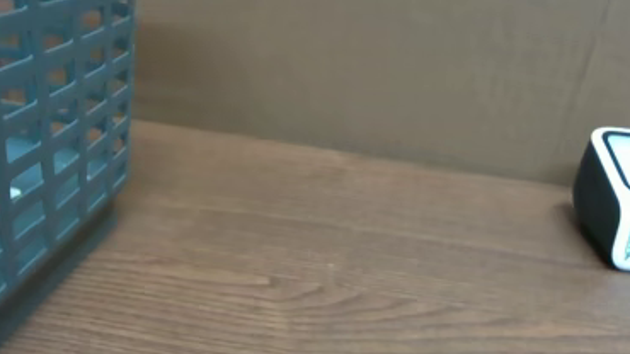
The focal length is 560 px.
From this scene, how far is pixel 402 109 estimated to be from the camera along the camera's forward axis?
0.616 meters

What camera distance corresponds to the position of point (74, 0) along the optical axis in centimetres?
31.1

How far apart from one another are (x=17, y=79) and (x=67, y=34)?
52 mm

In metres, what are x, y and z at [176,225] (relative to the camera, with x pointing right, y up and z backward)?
(-0.112, -0.040, -0.461)

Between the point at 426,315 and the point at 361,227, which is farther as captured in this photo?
the point at 361,227

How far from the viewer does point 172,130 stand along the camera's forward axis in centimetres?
63.8

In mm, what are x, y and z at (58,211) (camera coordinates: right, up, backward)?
(-150, -21, -339)

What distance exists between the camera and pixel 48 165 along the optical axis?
1.038 feet

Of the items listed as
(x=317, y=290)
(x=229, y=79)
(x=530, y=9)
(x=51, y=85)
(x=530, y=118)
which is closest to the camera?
(x=51, y=85)

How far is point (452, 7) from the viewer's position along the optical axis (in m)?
0.564

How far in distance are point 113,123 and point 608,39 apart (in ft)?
1.529

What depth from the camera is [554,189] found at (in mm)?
593

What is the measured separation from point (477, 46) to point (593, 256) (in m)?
0.242

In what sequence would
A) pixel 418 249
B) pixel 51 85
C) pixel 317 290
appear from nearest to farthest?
pixel 51 85
pixel 317 290
pixel 418 249

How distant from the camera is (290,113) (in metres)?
0.646

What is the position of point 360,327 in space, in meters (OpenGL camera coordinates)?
(0.031, -0.101, -0.363)

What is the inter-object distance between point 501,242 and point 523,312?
0.098m

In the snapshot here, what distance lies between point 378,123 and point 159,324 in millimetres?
358

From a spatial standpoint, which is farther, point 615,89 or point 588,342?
point 615,89

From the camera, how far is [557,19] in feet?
1.787

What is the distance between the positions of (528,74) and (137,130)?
42.3 cm

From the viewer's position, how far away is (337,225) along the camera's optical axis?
48.3 centimetres

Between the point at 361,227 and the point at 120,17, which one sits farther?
the point at 361,227
